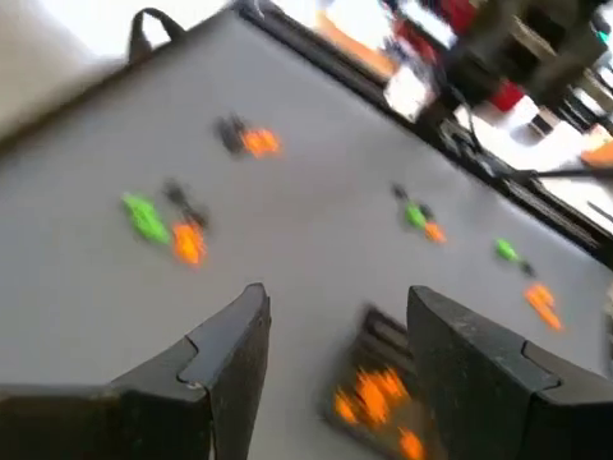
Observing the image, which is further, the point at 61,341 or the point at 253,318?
the point at 61,341

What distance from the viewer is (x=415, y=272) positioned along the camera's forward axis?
1.692 ft

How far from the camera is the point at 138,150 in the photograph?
44.0 cm

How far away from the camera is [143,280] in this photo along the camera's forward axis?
367 mm

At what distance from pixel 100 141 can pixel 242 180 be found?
0.512 feet

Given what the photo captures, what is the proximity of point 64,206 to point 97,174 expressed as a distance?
0.049 meters

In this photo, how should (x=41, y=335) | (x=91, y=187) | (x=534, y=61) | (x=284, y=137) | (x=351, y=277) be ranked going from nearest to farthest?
(x=41, y=335), (x=534, y=61), (x=91, y=187), (x=351, y=277), (x=284, y=137)

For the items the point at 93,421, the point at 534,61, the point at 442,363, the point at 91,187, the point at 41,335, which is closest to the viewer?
the point at 93,421

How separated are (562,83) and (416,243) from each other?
0.855ft

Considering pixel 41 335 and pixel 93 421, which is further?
pixel 41 335

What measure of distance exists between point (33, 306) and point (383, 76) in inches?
24.33

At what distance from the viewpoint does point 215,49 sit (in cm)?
58.8

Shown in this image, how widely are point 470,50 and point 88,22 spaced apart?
0.474 meters

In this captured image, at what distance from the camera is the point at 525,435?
5.8cm

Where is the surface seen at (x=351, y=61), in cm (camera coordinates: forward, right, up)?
(69.6, 7.5, 28.0)

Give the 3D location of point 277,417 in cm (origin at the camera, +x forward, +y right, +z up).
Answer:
(35.3, -2.5, -16.1)

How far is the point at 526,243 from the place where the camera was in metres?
0.647

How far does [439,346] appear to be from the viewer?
0.274 feet

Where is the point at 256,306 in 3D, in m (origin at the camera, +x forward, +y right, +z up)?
(0.089, -0.011, -0.016)

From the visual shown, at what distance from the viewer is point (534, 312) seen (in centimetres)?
56.9

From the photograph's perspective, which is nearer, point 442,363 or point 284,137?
point 442,363

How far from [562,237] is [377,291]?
0.413 meters

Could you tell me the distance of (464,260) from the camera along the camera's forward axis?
56.7 centimetres
